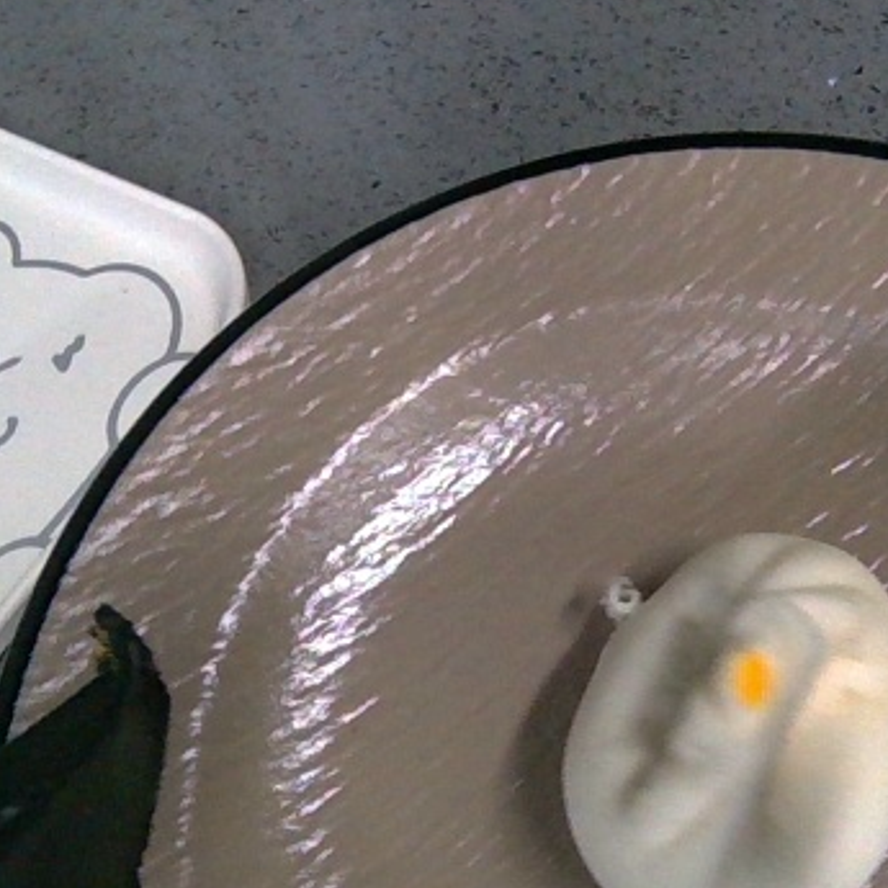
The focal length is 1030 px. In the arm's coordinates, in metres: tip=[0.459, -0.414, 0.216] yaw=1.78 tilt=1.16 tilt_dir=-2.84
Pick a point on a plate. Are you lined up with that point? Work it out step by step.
Plate: at (606, 361)
Where the gripper would land, going straight down: (619, 835)
Offset right in the image ≈ 0.003 m
Offset up in the image ≈ 0.087 m
Image right, in the arm's axes = (cos(yaw), sin(yaw)) = (cos(1.78), sin(1.78)) = (-0.208, 0.978)
Image up, in the arm's axes = (-sin(yaw), cos(yaw)) = (-0.978, -0.208)
Move = offset right * image right + offset up * image up = 0.003 * (-0.208, 0.978) + 0.087 * (-0.978, -0.208) = (-0.086, -0.015) m
Goal = tip + move = (0.459, -0.414) + (-0.086, -0.015) = (0.373, -0.429) m
Length of the move = sqrt((-0.086)^2 + (-0.015)^2) = 0.087 m
Lined up (within 0.02 m)? 0.087 >= 0.02, so no
